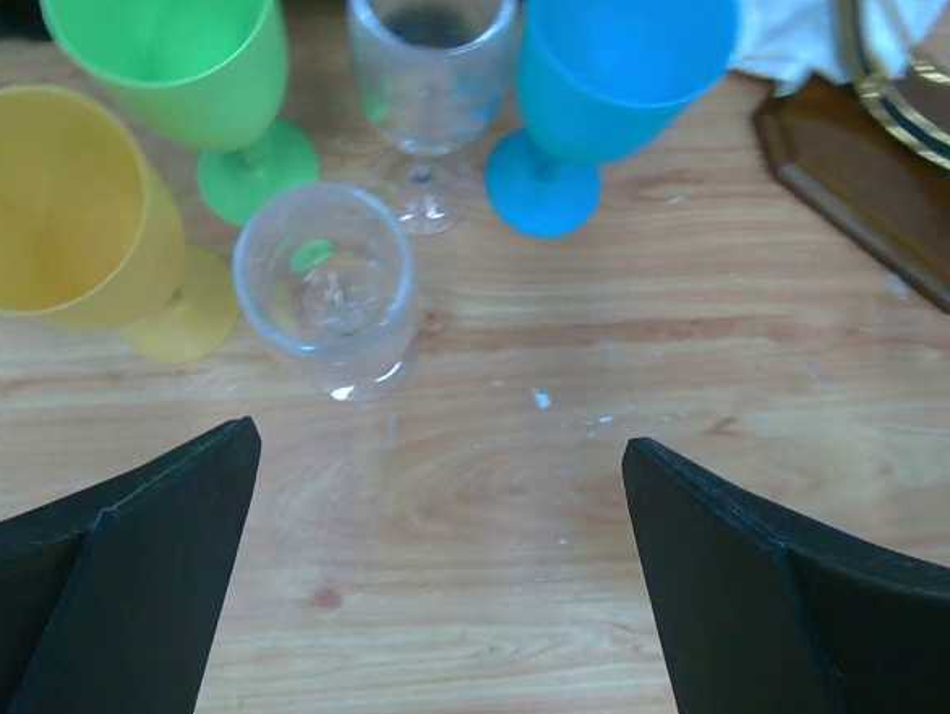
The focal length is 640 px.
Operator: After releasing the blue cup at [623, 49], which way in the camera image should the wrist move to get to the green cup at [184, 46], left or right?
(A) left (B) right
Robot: A
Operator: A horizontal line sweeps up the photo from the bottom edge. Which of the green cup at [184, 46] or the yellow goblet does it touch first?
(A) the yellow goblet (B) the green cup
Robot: A
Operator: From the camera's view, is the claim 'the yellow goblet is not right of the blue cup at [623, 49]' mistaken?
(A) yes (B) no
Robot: B
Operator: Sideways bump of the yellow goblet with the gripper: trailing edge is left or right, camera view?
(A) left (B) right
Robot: B
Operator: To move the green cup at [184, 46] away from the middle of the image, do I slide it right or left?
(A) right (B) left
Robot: B
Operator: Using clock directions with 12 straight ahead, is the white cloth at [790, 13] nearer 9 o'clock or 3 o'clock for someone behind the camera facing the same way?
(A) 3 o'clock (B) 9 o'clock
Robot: A
